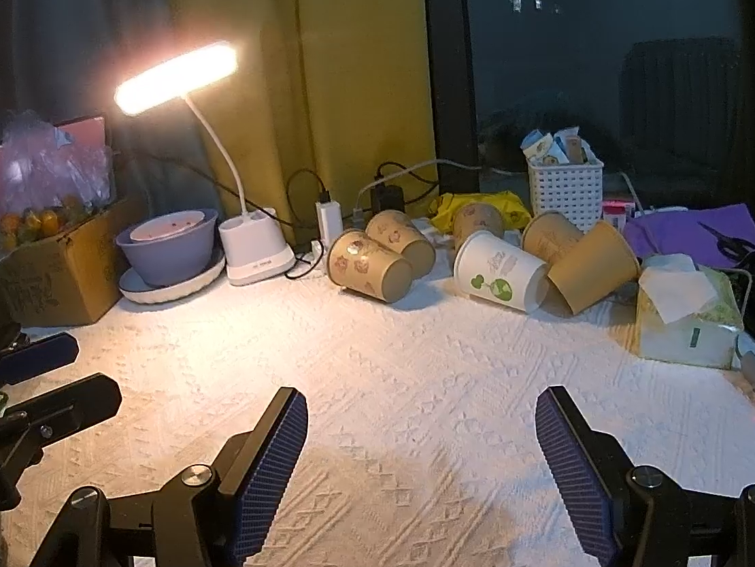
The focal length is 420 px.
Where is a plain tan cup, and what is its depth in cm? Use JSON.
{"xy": [360, 264], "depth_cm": 45.1}
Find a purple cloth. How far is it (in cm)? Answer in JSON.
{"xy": [678, 233], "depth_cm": 46.5}
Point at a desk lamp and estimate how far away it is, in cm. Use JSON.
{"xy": [255, 246], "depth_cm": 57.3}
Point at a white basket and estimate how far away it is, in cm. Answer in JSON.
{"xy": [568, 190], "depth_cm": 52.1}
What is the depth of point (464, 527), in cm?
20.8
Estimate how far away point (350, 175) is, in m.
0.59
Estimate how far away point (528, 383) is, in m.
0.32
